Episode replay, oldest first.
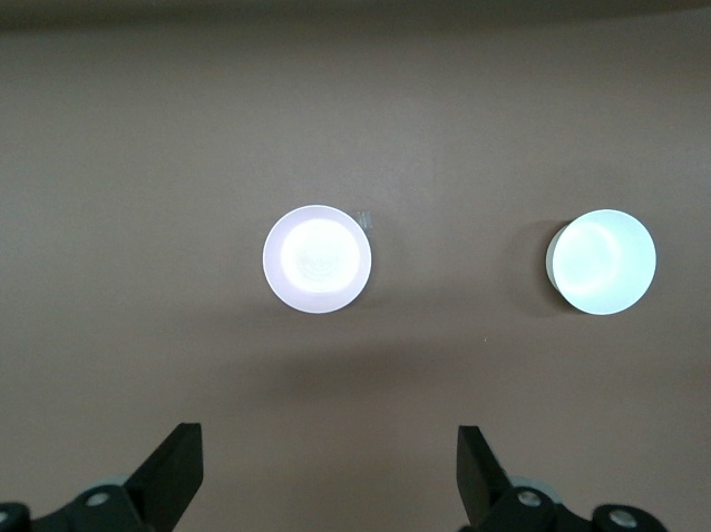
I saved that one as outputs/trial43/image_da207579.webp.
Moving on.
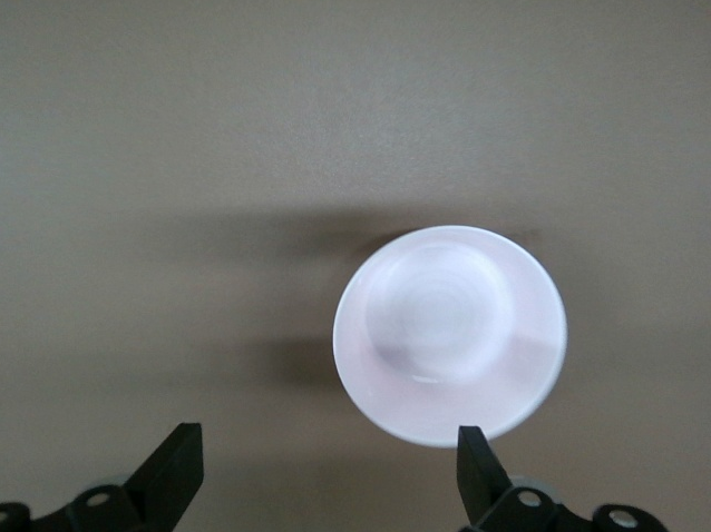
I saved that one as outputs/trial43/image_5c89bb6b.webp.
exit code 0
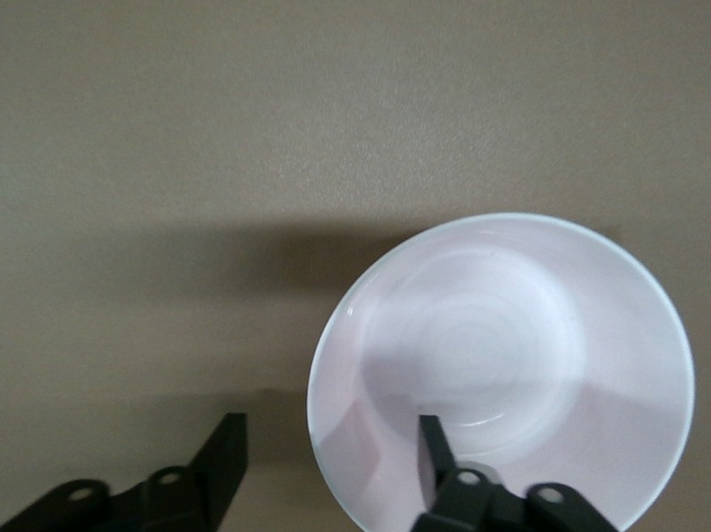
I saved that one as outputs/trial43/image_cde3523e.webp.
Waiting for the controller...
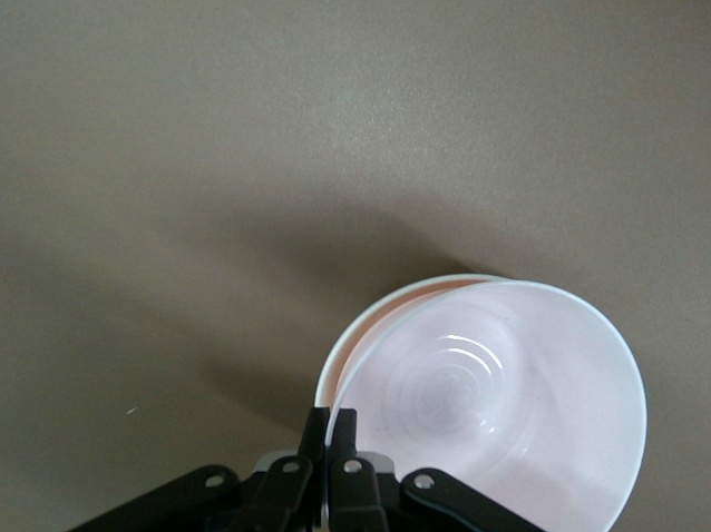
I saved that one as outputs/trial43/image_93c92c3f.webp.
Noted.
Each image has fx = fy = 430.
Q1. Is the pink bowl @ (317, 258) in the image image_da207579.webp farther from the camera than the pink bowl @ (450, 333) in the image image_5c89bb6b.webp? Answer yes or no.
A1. yes

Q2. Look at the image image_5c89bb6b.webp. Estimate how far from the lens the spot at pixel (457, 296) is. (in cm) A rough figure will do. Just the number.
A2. 27

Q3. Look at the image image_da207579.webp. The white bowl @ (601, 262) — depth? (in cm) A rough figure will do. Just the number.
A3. 51

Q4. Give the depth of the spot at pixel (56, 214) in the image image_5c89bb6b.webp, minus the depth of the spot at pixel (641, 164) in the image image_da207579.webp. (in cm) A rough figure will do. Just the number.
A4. -24

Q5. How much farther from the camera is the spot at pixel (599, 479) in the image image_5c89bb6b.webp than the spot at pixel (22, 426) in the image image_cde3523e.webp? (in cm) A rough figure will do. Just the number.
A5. 11

